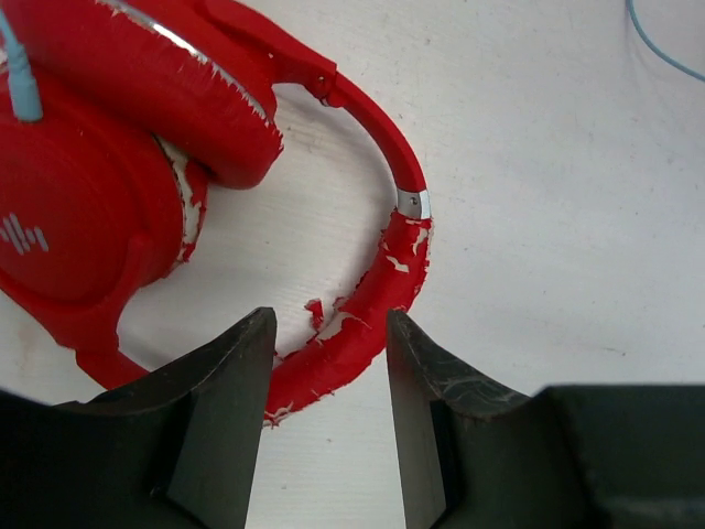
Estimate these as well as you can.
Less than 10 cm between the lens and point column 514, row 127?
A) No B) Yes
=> A)
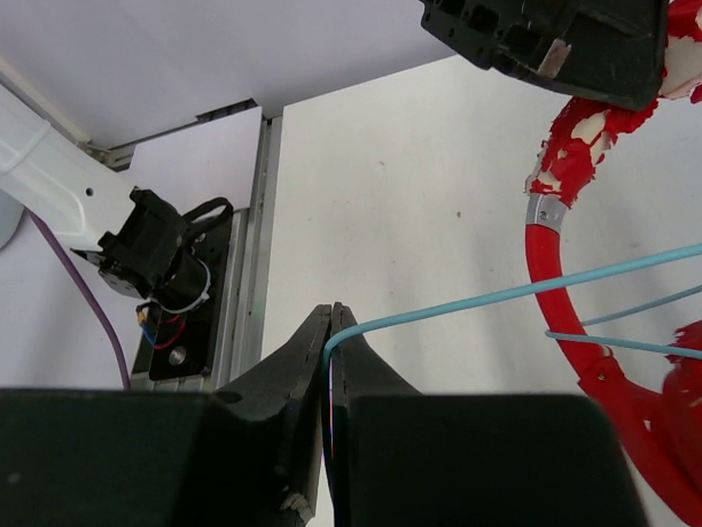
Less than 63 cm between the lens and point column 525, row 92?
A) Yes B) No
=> A)
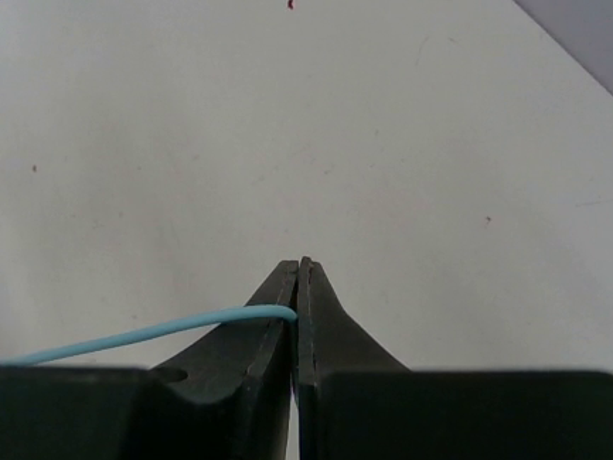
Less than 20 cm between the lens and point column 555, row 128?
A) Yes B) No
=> B)
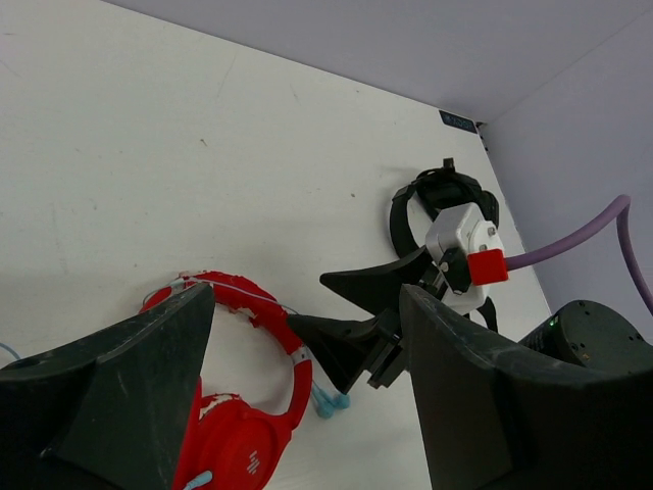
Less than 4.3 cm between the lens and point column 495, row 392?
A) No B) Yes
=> A)
